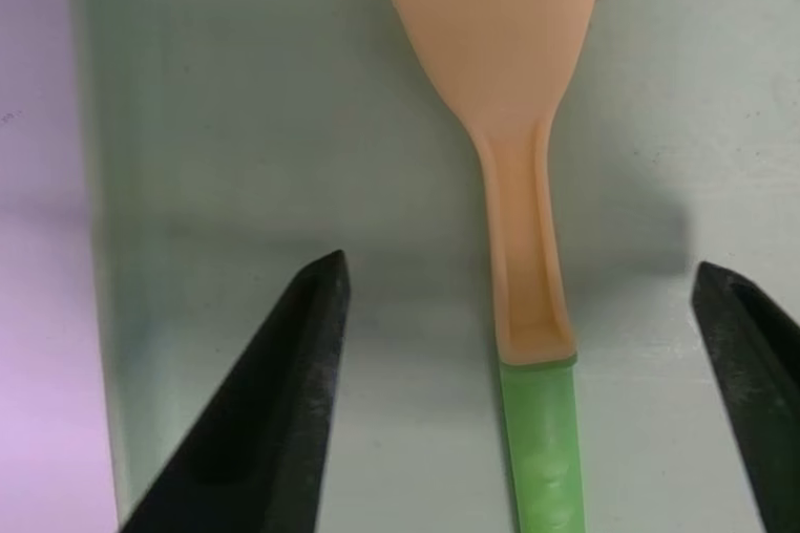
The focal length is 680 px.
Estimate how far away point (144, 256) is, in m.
0.129
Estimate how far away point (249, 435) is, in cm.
8.6
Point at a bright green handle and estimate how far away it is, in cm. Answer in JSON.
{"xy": [538, 385], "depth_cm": 13.1}
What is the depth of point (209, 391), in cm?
14.1
